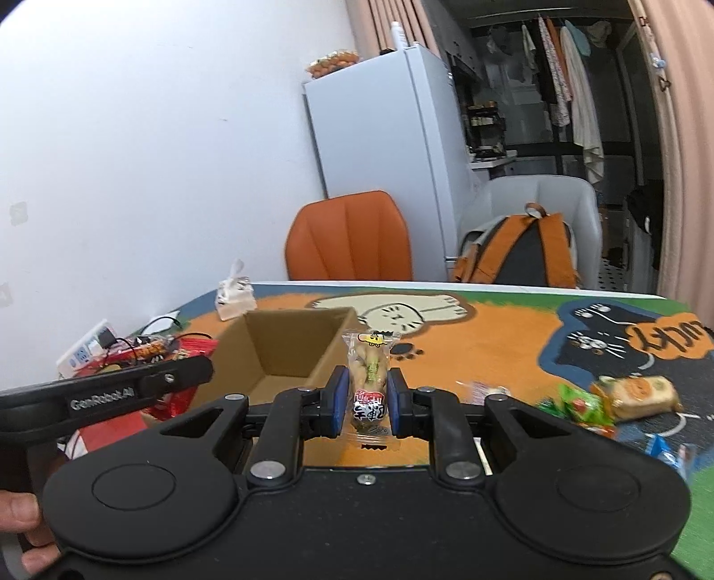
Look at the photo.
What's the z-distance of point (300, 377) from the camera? 42 centimeters.
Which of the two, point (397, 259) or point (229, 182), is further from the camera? Point (397, 259).
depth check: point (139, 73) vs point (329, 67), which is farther Point (329, 67).
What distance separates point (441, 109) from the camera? 112 centimeters.
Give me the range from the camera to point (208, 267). 98 centimeters.
